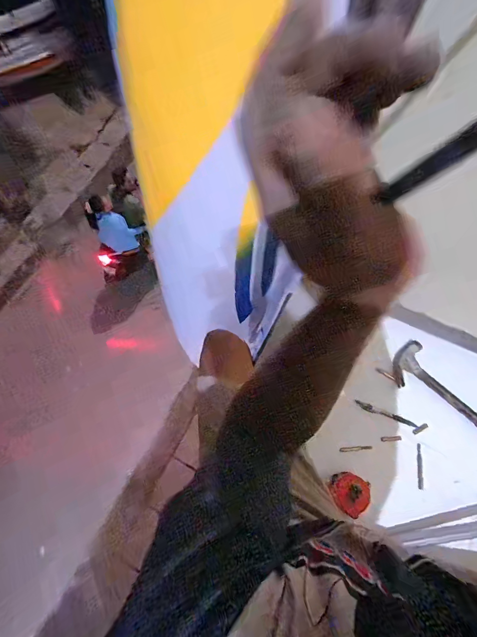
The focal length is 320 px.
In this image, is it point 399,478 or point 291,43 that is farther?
point 399,478

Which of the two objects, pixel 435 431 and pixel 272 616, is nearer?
pixel 272 616

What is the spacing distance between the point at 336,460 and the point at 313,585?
50.8 cm

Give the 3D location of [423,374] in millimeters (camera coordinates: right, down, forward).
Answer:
(419, 126, 718)

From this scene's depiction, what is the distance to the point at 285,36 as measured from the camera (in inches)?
4.71

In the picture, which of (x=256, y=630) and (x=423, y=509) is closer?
(x=256, y=630)

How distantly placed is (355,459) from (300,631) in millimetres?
554

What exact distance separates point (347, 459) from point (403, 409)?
0.557 ft

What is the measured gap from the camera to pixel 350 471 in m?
0.668

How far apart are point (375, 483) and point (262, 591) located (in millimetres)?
565

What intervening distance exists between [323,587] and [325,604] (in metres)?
0.013

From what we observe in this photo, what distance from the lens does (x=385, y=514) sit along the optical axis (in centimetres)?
63.3

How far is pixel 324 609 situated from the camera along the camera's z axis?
7.63 inches

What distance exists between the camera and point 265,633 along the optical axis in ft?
0.566

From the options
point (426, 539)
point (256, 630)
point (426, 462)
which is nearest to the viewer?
point (256, 630)

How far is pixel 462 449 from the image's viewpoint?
66.9 centimetres

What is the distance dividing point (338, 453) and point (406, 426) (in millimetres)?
163

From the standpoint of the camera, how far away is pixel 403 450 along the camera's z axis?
2.234 feet

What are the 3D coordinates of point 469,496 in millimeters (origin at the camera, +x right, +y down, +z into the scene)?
(462, 355, 635)

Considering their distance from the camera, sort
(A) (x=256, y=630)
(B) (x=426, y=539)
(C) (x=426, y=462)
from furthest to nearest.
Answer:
(C) (x=426, y=462), (B) (x=426, y=539), (A) (x=256, y=630)

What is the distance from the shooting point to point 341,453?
26.73 inches

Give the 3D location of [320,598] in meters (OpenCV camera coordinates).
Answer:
(0.052, 0.177, 0.201)

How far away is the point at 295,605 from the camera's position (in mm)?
192
